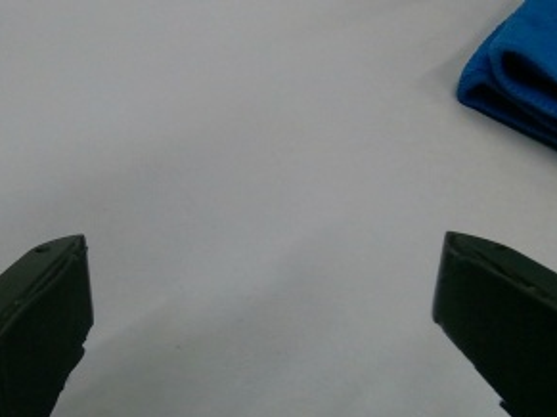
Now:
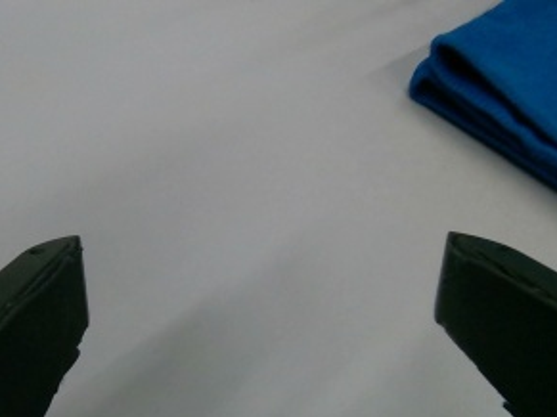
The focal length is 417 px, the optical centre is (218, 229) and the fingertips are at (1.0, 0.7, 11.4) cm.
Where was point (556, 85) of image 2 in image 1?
out of view
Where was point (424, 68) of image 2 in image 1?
[480, 73]
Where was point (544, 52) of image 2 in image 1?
out of view
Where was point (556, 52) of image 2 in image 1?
out of view
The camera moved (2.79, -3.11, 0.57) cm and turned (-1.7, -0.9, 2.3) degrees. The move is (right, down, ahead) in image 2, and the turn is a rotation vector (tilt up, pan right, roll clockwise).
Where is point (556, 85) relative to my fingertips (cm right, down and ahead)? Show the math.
Same point in image 1: out of view, so can't triangulate
Depth ~ 21.4 cm
Right of the camera ~ 17.5 cm
Down from the camera ~ -7.5 cm
From the fingertips = (right, down, depth) - fingertips = (17.5, -7.5, 21.4) - (1.0, 0.7, 11.4) = (16.5, -8.2, 10.0) cm
Between the fingers? no
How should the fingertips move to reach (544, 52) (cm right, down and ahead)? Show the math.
Same point in image 1: out of view, so can't triangulate
Depth ~ 22.9 cm
Right of the camera ~ 18.1 cm
Down from the camera ~ -9.9 cm
From the fingertips = (right, down, depth) - fingertips = (18.1, -9.9, 22.9) - (1.0, 0.7, 11.4) = (17.1, -10.6, 11.5) cm
Between the fingers? no
